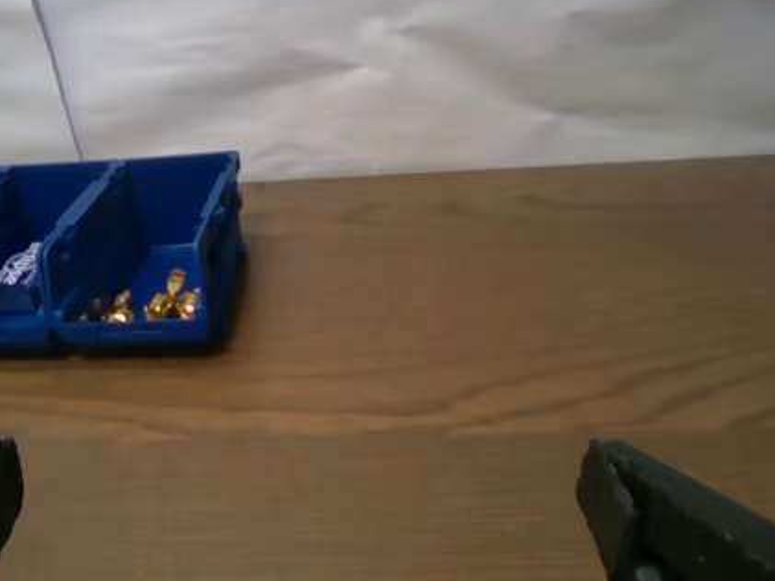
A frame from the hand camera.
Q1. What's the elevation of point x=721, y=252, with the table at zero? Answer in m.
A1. 0.000

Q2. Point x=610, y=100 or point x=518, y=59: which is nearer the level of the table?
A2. point x=610, y=100

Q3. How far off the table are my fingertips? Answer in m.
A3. 0.170

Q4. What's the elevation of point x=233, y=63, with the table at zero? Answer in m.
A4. 0.122

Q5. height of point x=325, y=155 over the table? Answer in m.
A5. 0.028

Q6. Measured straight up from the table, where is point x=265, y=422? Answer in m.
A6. 0.000

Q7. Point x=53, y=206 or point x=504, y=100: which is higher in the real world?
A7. point x=504, y=100

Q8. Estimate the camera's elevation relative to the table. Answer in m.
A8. 0.247

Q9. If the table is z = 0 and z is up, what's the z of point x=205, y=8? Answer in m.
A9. 0.170

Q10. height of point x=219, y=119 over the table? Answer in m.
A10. 0.071

